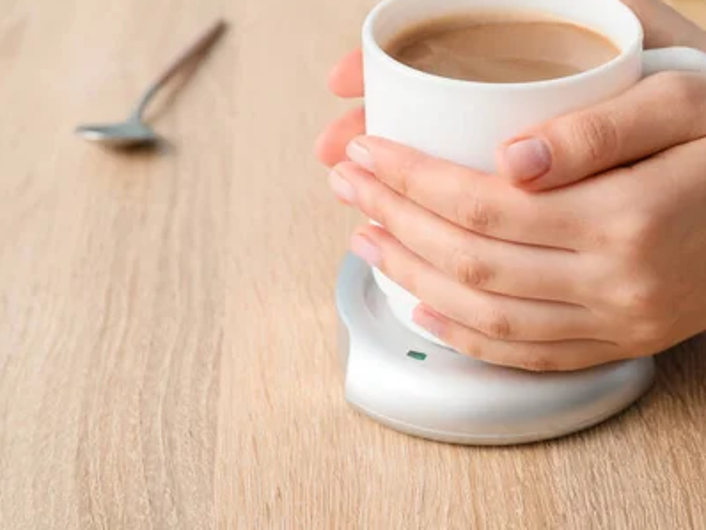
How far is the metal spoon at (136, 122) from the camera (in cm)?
80.4
